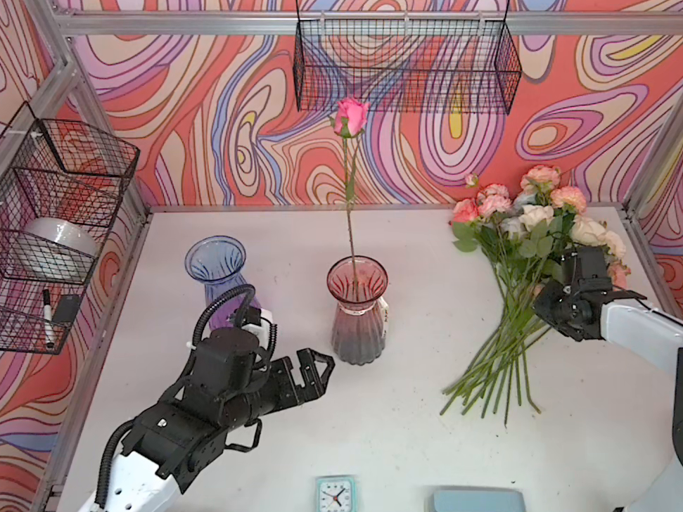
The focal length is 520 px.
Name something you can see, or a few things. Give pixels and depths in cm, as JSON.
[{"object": "pink grey glass vase", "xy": [357, 283], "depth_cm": 89.3}, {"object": "small teal alarm clock", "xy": [332, 491], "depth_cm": 80.5}]
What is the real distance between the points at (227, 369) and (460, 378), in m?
0.514
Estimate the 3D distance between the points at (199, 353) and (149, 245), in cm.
71.0
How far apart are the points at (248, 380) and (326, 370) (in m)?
0.144
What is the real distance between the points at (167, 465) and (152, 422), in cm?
5.3
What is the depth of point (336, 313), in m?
0.896
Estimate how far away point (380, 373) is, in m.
0.968
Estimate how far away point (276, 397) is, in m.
0.664
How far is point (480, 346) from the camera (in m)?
0.998
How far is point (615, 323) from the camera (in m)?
0.675
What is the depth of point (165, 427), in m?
0.528
